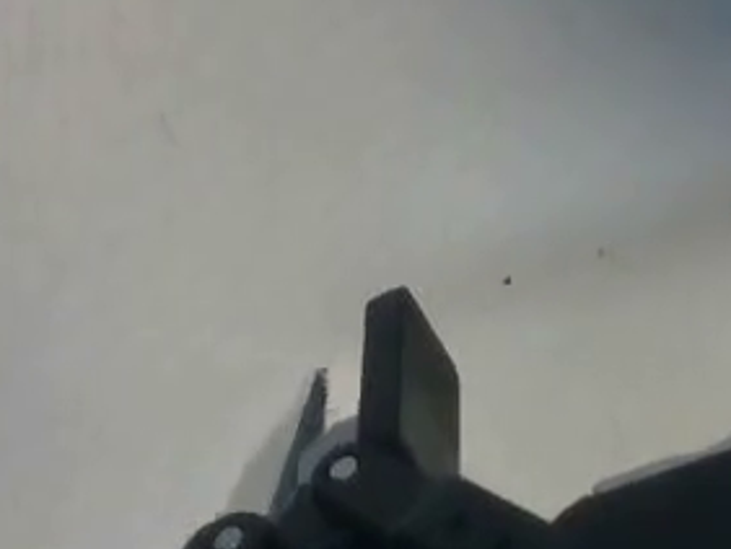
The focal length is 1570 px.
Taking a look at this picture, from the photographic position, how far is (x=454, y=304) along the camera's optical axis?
1.784 ft

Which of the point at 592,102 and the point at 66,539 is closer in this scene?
the point at 592,102

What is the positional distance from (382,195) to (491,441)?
10.7cm

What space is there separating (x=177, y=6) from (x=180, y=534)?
0.623ft

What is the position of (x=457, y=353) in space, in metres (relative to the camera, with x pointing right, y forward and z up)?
(0.032, 0.552, -0.027)

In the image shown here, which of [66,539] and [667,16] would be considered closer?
[667,16]

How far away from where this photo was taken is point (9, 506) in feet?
1.804

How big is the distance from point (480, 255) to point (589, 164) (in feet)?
0.155

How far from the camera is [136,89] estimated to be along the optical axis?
496mm

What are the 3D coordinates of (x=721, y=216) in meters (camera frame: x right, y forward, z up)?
(0.123, 0.545, 0.020)

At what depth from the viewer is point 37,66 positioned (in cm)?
48.9

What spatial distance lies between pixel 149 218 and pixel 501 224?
0.116 metres

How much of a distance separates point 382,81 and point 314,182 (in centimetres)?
3.9

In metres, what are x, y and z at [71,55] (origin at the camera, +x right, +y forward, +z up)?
(-0.087, 0.488, 0.064)

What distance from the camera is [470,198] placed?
20.78 inches

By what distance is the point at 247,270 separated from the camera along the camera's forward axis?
1.728ft

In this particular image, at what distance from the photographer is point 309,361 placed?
0.544 metres

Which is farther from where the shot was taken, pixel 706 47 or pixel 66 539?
pixel 66 539

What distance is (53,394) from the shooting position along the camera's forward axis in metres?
0.535

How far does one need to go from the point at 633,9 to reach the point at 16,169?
199 millimetres

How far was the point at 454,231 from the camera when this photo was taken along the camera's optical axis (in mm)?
532
